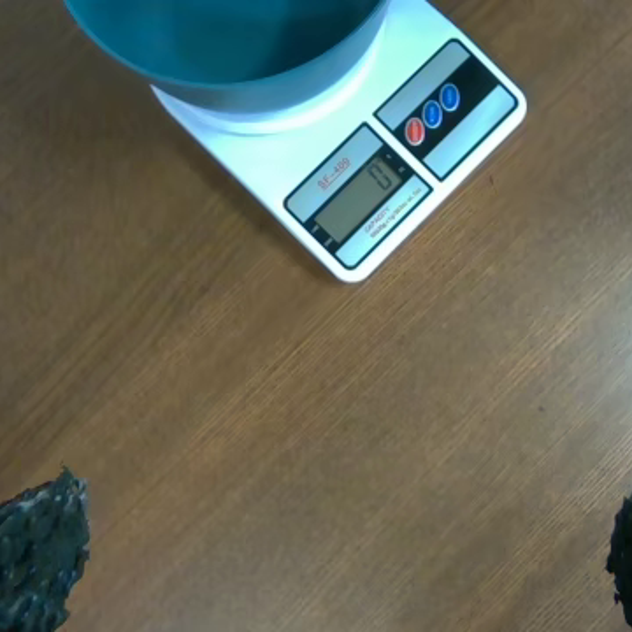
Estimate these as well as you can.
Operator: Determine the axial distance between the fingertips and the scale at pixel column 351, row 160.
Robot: approximately 26.1 centimeters
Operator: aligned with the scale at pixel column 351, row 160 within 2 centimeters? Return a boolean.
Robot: true
